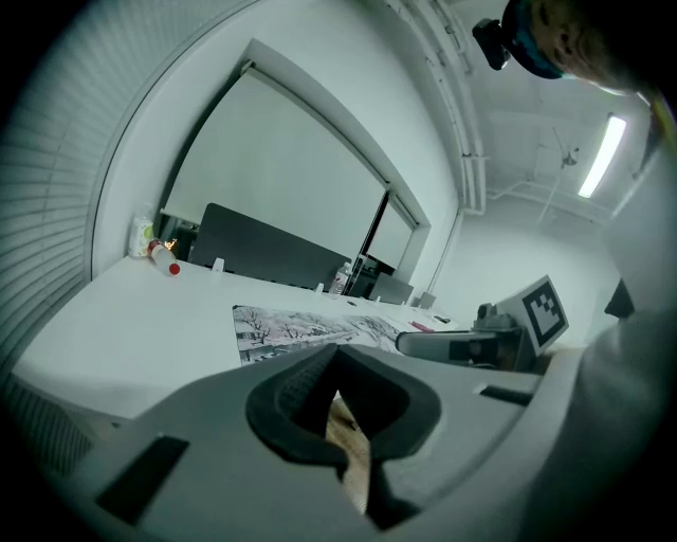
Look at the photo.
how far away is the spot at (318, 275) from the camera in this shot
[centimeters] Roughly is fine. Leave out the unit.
88

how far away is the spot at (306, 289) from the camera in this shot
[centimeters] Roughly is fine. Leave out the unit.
87

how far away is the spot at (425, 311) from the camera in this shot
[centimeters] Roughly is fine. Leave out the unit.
204

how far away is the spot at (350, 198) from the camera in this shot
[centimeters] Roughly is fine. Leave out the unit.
106

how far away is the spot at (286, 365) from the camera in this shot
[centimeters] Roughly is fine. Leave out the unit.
7

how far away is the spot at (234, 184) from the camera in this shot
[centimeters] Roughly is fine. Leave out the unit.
61

